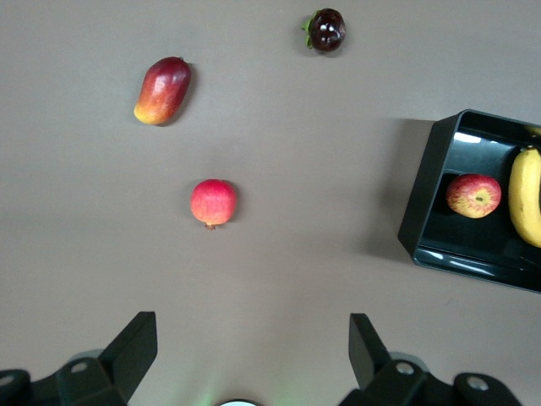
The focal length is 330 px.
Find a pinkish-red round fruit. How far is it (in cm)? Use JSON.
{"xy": [212, 203], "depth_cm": 53.6}
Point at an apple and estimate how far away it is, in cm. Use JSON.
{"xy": [473, 195], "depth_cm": 52.0}
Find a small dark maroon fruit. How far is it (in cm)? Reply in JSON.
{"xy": [326, 30], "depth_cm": 49.4}
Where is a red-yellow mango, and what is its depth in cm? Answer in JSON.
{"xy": [161, 90], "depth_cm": 51.5}
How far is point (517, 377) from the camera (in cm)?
65.2
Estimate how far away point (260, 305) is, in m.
0.643
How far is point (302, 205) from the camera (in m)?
0.600
